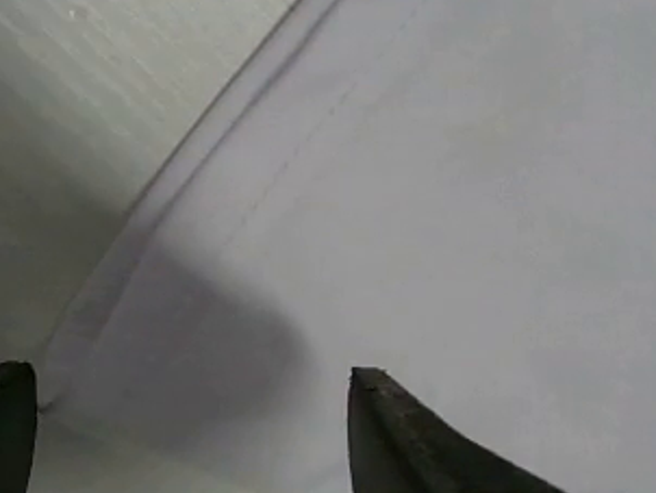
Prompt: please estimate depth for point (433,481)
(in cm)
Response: The camera is 9.3 centimetres from point (433,481).

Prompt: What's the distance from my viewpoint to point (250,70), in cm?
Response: 14.7 centimetres or so.

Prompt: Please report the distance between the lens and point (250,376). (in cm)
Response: 17.6 centimetres.

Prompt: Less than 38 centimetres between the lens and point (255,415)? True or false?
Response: true

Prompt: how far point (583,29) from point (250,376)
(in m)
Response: roughly 0.093 metres

